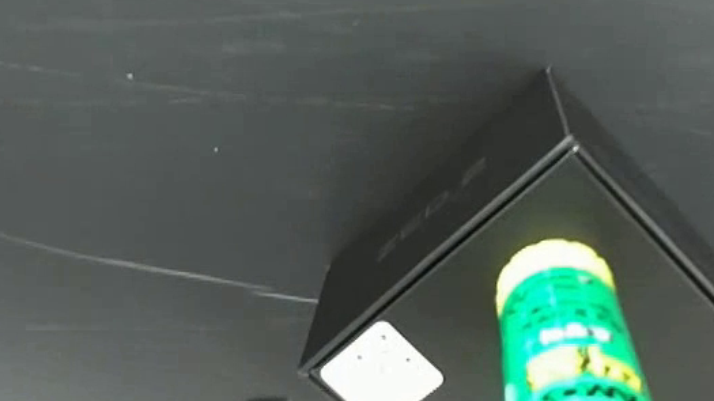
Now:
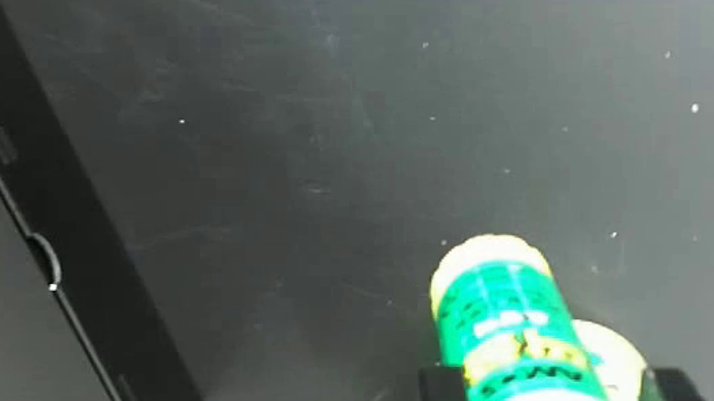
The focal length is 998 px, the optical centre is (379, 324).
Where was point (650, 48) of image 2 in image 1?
out of view
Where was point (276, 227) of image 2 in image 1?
out of view
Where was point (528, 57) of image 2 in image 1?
out of view
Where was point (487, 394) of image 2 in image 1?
moved
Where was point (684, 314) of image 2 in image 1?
out of view
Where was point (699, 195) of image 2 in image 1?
out of view
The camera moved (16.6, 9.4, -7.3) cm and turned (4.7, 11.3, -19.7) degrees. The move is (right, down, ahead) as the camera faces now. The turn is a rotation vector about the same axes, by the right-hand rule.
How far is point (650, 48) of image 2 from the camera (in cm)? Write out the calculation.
Match in image 1: out of view, so can't triangulate
Estimated depth ~ 39.7 cm
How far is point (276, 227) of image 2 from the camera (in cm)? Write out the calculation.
Match in image 1: out of view, so can't triangulate
Estimated depth ~ 42.9 cm
